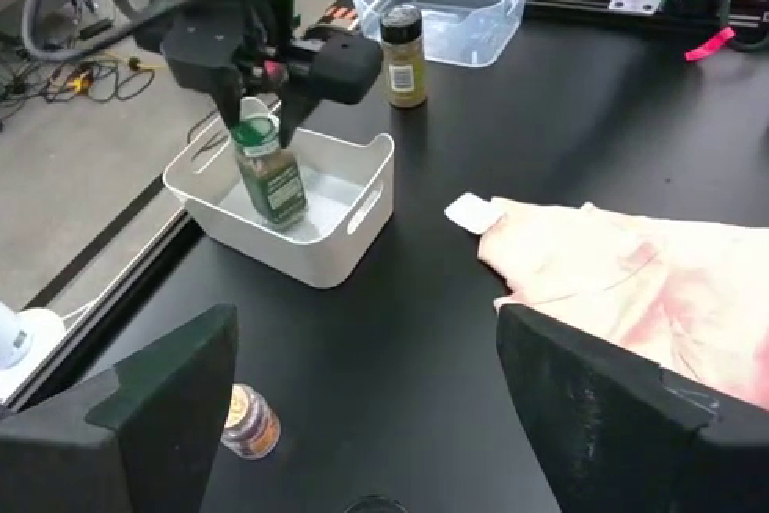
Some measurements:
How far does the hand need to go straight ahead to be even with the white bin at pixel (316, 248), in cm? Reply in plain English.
The approach depth from the fingertips to the white bin at pixel (316, 248) is about 28.4 cm.

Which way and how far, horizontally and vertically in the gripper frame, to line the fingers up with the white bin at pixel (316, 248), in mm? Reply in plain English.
The in-plane displacement from the gripper axis to the white bin at pixel (316, 248) amounts to 17 mm left and 94 mm down.

